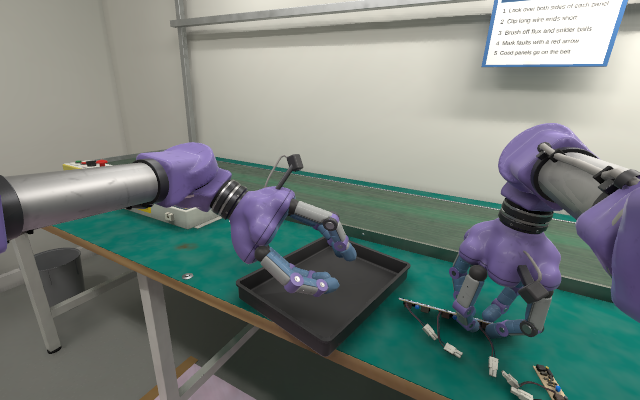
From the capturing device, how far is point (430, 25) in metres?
1.10

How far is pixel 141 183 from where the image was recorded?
36.4 centimetres

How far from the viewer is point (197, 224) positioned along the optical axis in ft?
2.78

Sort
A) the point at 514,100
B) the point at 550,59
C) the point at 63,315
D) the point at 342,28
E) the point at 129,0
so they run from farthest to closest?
the point at 129,0
the point at 63,315
the point at 342,28
the point at 514,100
the point at 550,59

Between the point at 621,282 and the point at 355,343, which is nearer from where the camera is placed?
the point at 621,282

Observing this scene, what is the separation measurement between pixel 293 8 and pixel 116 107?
5.014ft

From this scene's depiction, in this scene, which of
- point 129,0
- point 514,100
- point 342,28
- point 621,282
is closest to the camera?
point 621,282

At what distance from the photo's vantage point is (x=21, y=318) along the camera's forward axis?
1.51 metres

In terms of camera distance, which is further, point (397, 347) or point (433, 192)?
point (433, 192)

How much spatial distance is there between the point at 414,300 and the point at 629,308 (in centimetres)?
44.5

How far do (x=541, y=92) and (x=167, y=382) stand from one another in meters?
1.49

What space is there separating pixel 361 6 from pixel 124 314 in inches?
71.31

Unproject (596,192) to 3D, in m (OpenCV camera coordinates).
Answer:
(0.195, -0.005, 0.213)

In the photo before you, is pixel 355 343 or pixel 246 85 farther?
pixel 246 85

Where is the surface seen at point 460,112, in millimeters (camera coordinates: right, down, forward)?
(526, -328, 1131)

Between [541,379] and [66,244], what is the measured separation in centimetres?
246.9

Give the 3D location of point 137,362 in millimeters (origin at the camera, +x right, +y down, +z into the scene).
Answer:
(-783, 697, 1294)

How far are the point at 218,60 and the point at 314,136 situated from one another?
678 mm

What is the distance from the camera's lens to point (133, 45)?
1.85m

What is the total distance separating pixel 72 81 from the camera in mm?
1816

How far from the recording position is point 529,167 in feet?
1.11

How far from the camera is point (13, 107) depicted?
1609 mm

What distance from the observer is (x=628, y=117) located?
0.93 metres
